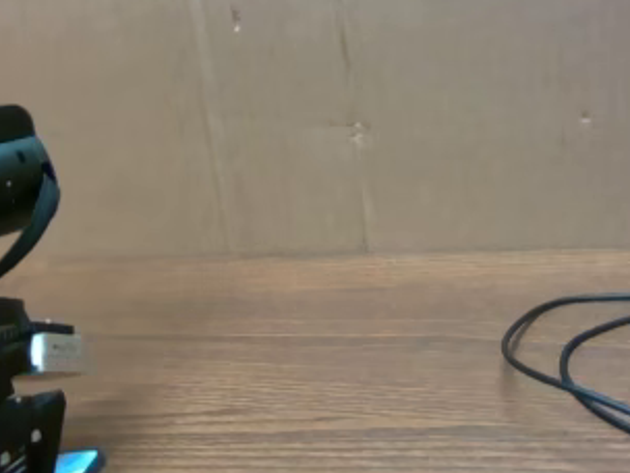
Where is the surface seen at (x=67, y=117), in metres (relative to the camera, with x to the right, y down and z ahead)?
(-0.262, -0.126, 0.710)

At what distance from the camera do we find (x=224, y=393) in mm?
464

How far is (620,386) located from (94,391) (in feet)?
1.187

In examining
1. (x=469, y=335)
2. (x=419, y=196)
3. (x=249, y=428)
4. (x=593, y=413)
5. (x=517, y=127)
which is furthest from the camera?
(x=419, y=196)

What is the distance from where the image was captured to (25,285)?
714mm

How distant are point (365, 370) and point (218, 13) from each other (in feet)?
1.172

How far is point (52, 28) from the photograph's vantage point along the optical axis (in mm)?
680

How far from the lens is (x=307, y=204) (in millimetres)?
664

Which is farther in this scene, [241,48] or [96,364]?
[241,48]

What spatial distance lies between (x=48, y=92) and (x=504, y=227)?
0.482 metres

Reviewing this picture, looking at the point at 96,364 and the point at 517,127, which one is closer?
the point at 96,364

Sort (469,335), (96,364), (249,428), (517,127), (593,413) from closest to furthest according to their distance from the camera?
(593,413)
(249,428)
(469,335)
(96,364)
(517,127)

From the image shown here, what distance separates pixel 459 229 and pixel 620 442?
0.292 m

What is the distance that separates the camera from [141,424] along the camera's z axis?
1.448ft

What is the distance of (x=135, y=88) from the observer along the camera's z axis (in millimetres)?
675

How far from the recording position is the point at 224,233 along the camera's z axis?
0.705m

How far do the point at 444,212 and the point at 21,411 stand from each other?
425 millimetres

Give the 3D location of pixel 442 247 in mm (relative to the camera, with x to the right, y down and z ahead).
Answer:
(120, 11, 640)

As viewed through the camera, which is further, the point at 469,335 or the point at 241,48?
the point at 241,48

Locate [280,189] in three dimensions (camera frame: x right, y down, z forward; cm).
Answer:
(-3.4, -4.5, 66.7)

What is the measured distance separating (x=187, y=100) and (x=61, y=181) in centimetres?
19.1

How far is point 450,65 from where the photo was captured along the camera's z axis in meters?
0.581

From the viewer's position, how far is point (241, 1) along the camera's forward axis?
24.20 inches
